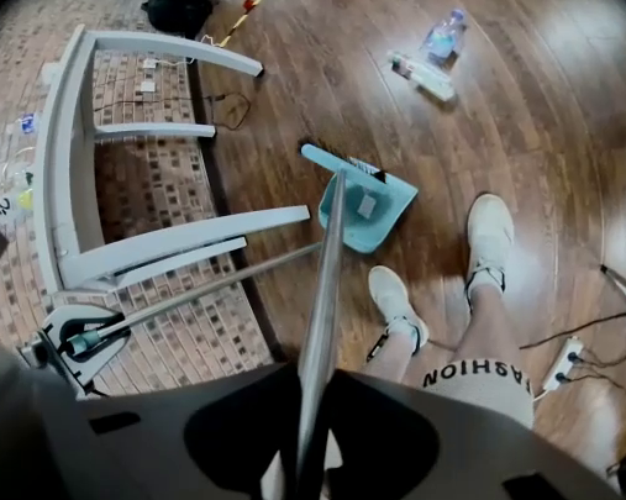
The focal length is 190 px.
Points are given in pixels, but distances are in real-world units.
The estimated distance from the spot at (456, 201) to the spot at (272, 312) is one hundred six centimetres.
The estimated distance from the spot at (380, 225) to the spot at (304, 382) is fifty-three centimetres.
The estimated distance from the spot at (195, 184) to the spot at (212, 321) is seventy-eight centimetres.
The z-distance from the camera to the spot at (304, 382) is nine centimetres.
